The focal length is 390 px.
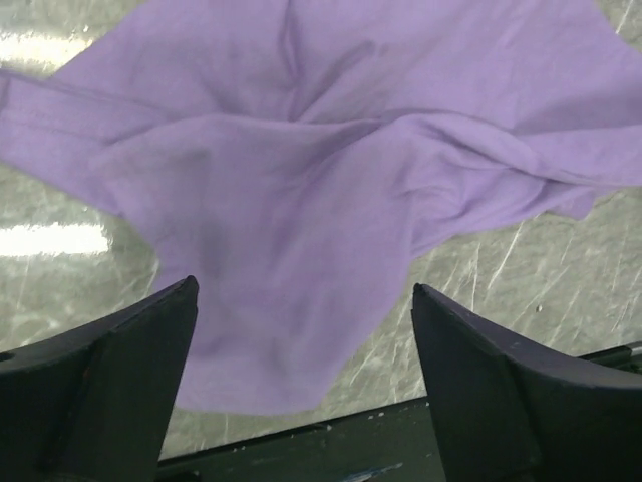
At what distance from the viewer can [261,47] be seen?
0.756ft

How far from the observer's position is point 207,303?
263 millimetres

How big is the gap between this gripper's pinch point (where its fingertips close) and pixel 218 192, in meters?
0.122

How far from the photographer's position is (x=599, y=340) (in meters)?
0.461

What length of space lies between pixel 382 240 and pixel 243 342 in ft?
0.414

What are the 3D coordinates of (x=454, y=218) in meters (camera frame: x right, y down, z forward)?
(0.102, -0.019, 0.295)

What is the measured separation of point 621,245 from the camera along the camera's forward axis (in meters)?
0.423

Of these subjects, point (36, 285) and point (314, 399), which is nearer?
point (36, 285)

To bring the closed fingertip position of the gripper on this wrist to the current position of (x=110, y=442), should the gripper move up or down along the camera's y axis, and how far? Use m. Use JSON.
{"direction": "down", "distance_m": 0.028}

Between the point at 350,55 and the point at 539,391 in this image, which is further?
the point at 350,55

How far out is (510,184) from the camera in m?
0.295

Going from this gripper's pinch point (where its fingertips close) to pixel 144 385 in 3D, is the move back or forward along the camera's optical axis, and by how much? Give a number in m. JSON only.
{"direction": "back", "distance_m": 0.044}

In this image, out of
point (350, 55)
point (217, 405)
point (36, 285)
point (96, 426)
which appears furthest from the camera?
point (217, 405)

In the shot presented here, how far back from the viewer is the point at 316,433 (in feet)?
1.083

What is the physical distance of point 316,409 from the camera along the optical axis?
326 millimetres

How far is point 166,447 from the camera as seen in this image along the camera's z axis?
0.283 m

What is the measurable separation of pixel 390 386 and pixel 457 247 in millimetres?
137

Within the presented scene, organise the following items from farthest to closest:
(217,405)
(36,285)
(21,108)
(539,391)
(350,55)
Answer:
(217,405), (350,55), (36,285), (21,108), (539,391)

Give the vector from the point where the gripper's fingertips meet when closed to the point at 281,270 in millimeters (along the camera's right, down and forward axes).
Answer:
(-21, 1, 128)

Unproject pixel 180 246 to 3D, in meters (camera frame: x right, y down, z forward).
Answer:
(-0.087, 0.002, 0.246)

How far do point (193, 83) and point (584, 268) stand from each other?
414 millimetres

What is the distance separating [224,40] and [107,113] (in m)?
0.076

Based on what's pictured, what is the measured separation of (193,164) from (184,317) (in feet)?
0.418

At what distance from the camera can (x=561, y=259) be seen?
0.391 m

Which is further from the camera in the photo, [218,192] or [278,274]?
[278,274]

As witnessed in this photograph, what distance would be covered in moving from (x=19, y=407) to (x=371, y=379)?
306 mm

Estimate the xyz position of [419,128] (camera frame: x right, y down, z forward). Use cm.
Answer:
(6.7, -7.7, 26.3)
